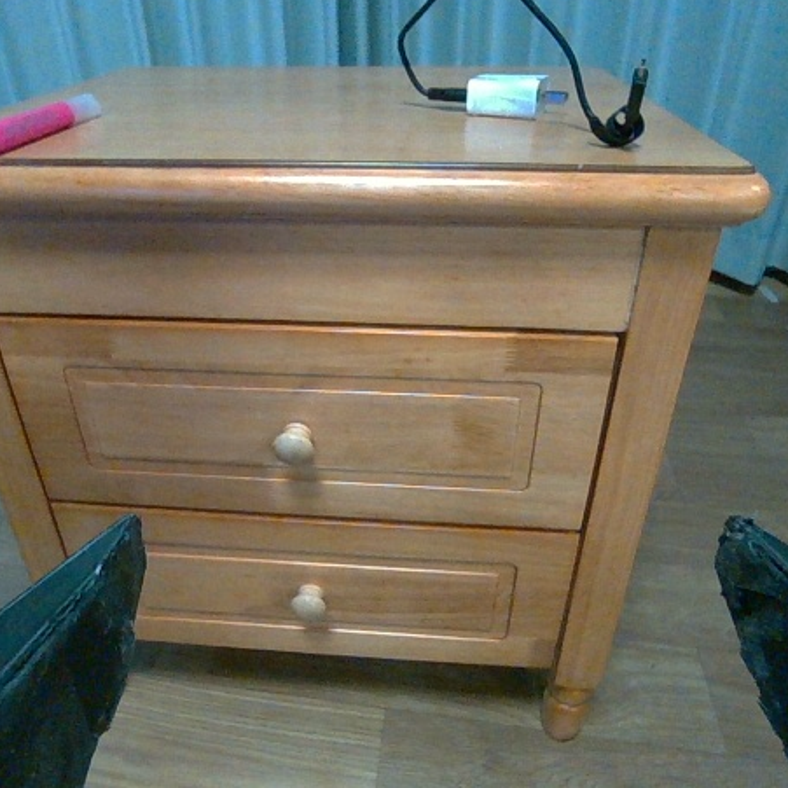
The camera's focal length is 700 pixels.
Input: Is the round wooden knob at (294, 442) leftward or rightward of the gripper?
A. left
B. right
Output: A
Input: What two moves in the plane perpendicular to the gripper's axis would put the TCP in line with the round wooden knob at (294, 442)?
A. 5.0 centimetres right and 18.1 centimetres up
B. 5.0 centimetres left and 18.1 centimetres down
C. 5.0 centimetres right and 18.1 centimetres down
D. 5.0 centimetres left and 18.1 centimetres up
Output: B
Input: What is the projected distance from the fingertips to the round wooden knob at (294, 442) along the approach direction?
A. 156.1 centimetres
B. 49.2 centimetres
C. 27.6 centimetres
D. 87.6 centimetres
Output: C
